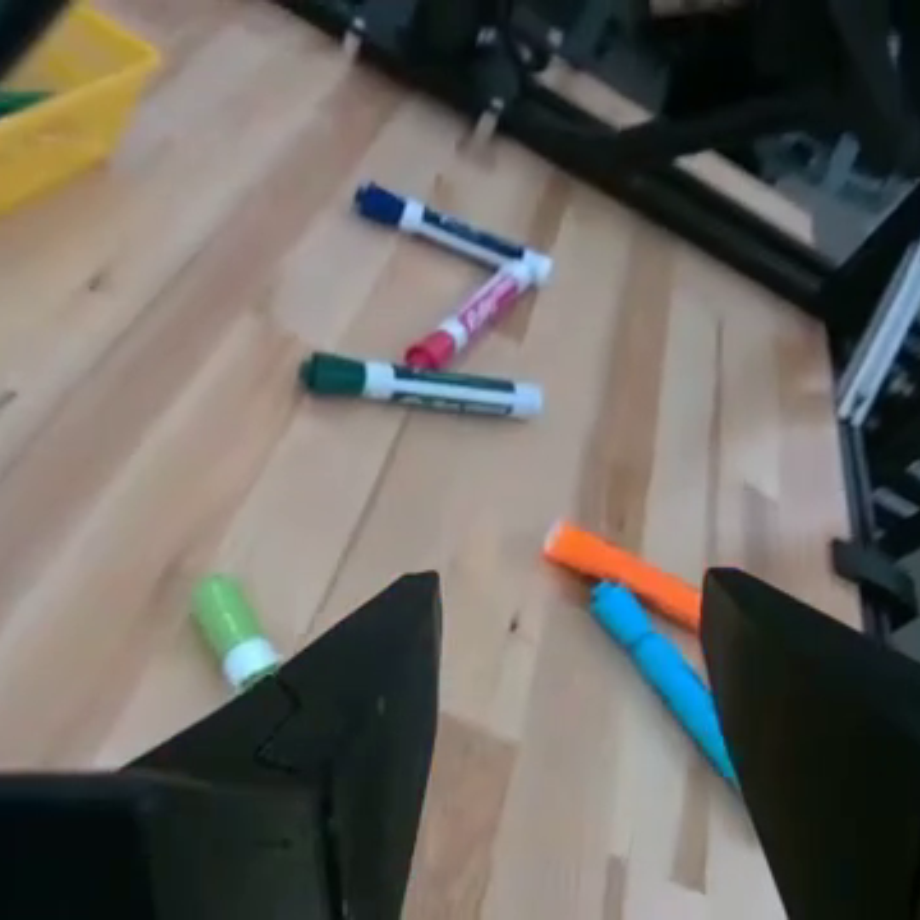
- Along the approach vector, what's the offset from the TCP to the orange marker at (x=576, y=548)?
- Approx. 24.2 centimeters.
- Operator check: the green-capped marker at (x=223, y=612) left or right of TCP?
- Left.
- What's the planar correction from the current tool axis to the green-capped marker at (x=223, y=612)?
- Left: 10.5 centimeters / down: 8.5 centimeters.
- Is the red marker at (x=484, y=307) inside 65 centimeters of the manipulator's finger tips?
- Yep.
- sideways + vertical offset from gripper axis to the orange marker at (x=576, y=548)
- Right: 2.2 centimeters / down: 10.6 centimeters.
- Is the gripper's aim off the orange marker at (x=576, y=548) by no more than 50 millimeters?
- Nope.
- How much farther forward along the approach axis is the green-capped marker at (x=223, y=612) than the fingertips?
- Approx. 14.8 centimeters.
